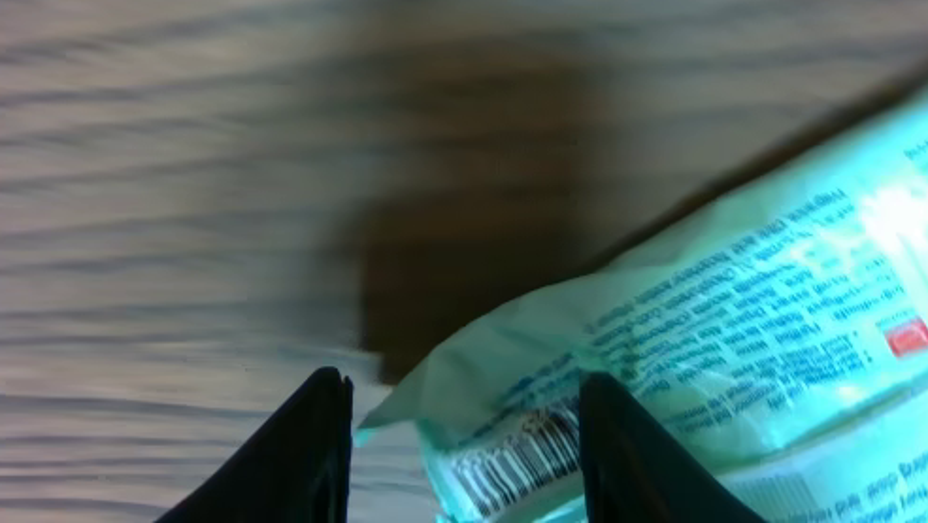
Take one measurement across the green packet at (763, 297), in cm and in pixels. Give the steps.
Real span ≈ 4.1 cm
Endpoints: (714, 203), (831, 425)
Span in pixels = √((831 - 714)² + (425 - 203)²) = 251 px
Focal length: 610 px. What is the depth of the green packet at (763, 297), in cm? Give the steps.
Distance from the camera = focal length · real span / span in pixels = 610 · 4.1 / 251 = 10.0 cm
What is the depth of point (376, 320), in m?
0.11
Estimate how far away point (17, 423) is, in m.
0.11
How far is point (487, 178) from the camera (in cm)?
10.3
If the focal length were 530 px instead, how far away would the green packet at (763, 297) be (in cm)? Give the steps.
Distance from the camera = focal length · real span / span in pixels = 530 · 4.1 / 251 = 8.7 cm
